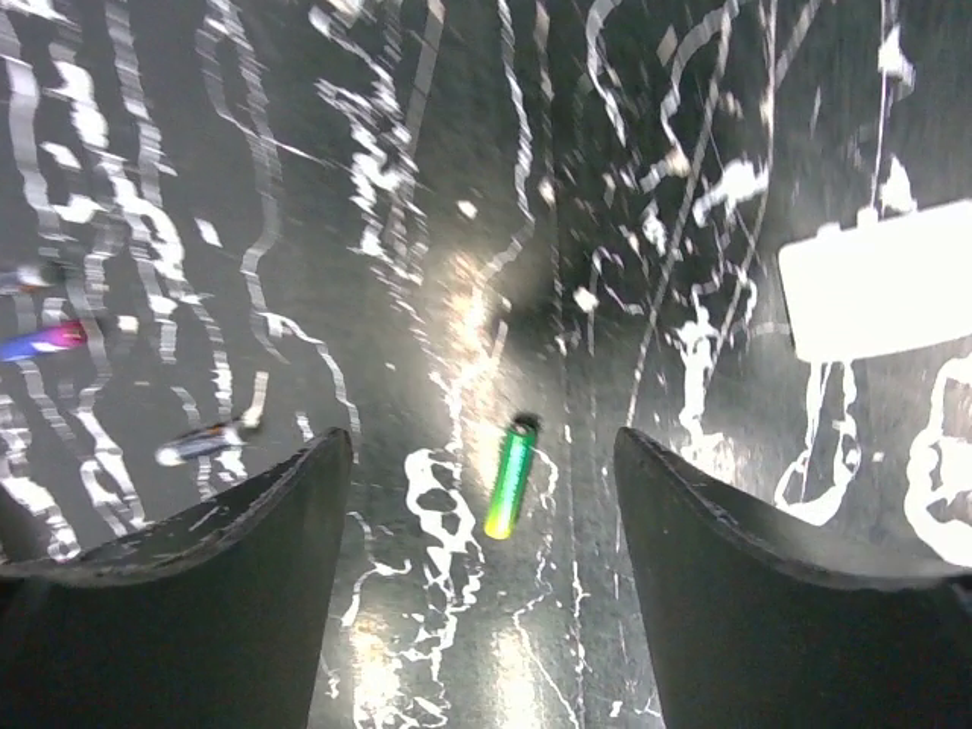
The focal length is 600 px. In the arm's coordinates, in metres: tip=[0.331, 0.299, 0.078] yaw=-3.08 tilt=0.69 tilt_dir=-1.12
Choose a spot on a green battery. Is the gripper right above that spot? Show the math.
Green battery: at (521, 436)
Spot straight below the gripper: (541, 386)
Error right in the picture ≈ -0.005 m
Error up in the picture ≈ -0.016 m
Picture right, in the arm's axes = (cos(yaw), sin(yaw)) = (cos(-3.08), sin(-3.08)) = (-0.998, -0.062)
Picture up, in the arm's axes = (-sin(yaw), cos(yaw)) = (0.062, -0.998)
Move = error right · picture right + error up · picture up = -0.005 · (-0.998, -0.062) + (-0.016) · (0.062, -0.998) = (0.004, 0.016) m
Target = tip + move = (0.331, 0.299) + (0.004, 0.016) = (0.335, 0.315) m
Distance to move = √(0.004² + 0.016²) = 0.016 m
Lined up (within 0.02 m)? 0.016 < 0.02, so yes
